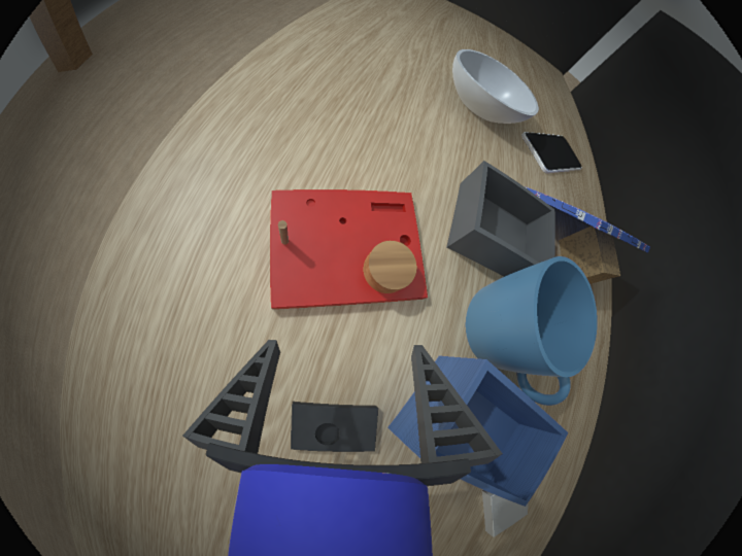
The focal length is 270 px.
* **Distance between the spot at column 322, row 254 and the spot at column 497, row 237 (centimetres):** 14.6
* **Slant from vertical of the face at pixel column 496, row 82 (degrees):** 31
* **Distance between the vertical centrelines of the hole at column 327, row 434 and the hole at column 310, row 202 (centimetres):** 18.5
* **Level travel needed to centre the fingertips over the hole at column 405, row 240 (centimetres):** 10.7
